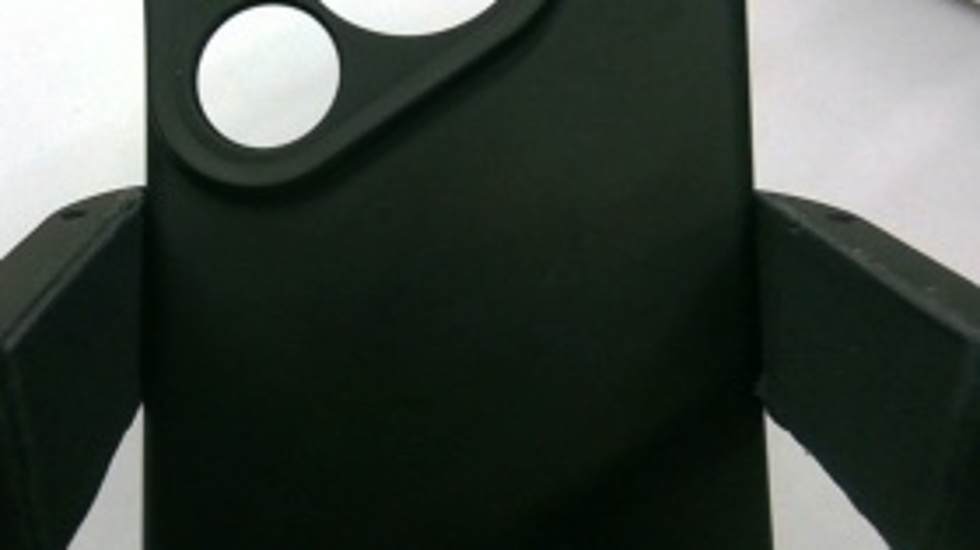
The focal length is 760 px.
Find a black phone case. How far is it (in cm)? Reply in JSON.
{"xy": [456, 415], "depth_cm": 8.6}
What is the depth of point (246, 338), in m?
0.086
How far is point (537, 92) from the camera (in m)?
0.085
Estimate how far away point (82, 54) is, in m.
0.280
